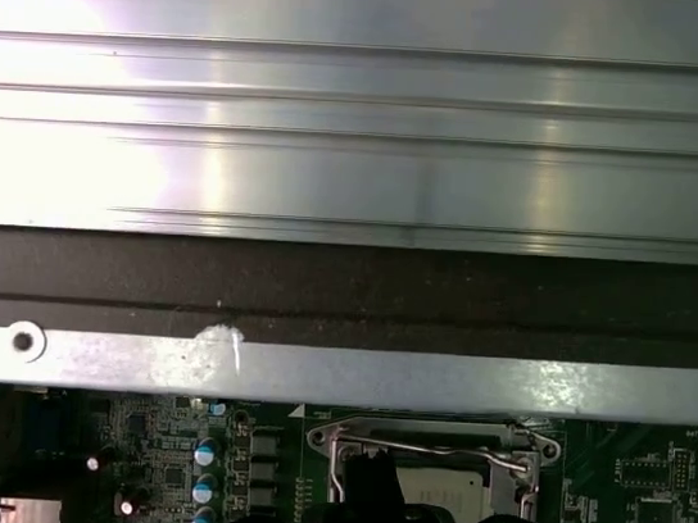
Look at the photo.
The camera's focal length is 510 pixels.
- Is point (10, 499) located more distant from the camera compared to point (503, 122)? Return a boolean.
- False
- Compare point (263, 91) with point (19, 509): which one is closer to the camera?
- Point (19, 509).
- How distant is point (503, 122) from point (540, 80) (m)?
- 0.023 m.
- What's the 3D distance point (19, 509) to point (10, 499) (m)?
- 0.005 m.
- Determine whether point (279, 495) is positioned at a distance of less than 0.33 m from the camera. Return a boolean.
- True
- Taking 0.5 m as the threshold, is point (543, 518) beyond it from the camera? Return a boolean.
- False
